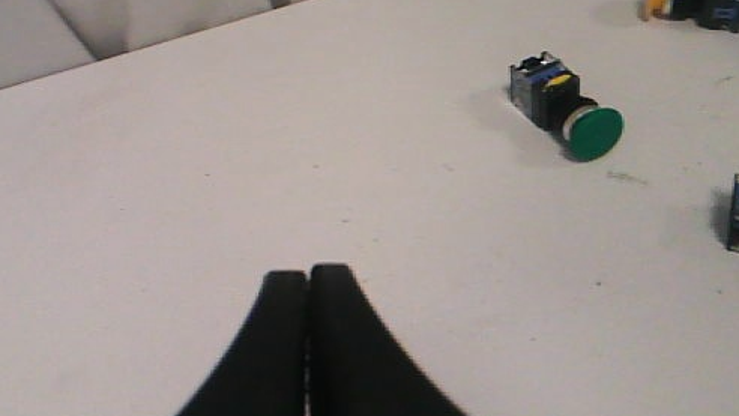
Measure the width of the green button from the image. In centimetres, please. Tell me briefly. 3.7 cm, roughly.
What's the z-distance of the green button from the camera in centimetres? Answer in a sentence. That's 45.4 cm.
